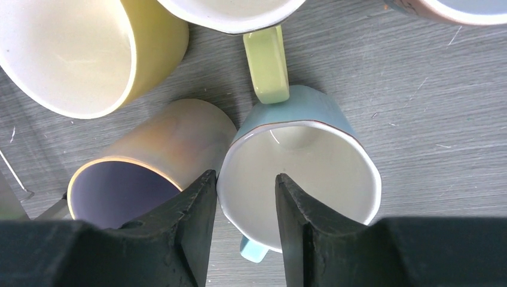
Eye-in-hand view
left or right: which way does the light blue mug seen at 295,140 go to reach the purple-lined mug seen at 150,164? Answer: Left
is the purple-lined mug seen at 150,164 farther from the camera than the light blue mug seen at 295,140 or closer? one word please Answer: Closer
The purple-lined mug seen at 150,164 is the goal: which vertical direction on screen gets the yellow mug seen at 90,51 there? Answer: Down
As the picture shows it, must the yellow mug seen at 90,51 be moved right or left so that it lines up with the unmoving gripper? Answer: Right
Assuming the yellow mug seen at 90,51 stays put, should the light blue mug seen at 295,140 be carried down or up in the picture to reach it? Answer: Up
